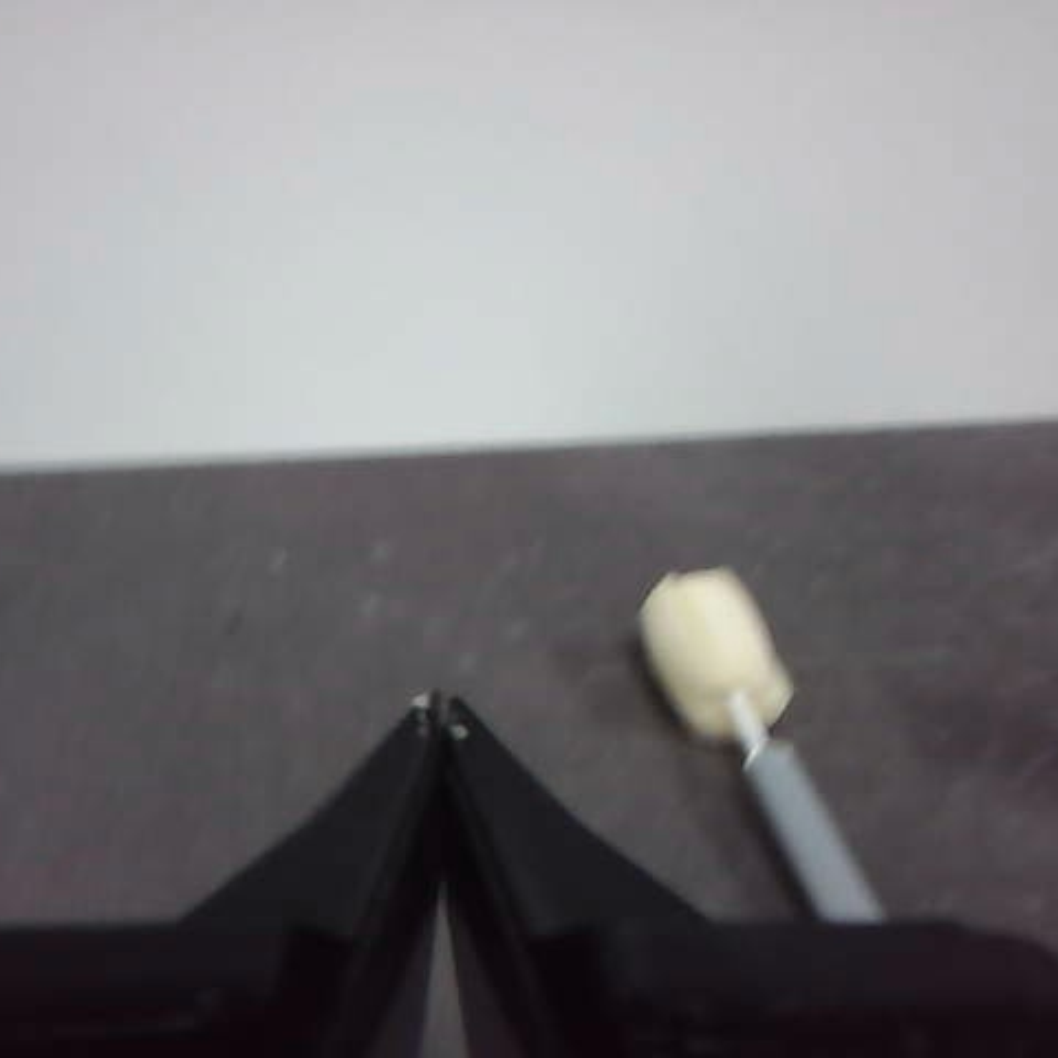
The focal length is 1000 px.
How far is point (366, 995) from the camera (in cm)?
8.1
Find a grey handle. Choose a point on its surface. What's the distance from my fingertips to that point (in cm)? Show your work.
Where the fingertips would meet: at (447, 770), depth ~ 12.3 cm
Grey handle: at (823, 860), depth ~ 35.7 cm
Forward = object depth - fingertip depth = 35.7 - 12.3 = 23.4 cm
Right of the fingertips ~ 13.5 cm
Down from the fingertips ~ 8.8 cm
Straight-line distance = sqrt(forward**2 + right**2 + down**2) = sqrt(23.4**2 + 13.5**2 + 8.8**2) = 28.4 cm
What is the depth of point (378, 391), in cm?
78.3
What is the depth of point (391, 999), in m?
0.095
